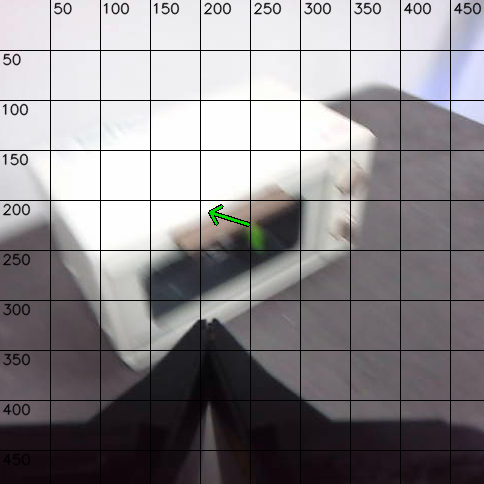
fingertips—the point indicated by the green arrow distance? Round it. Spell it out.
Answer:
Thirty-five centimetres
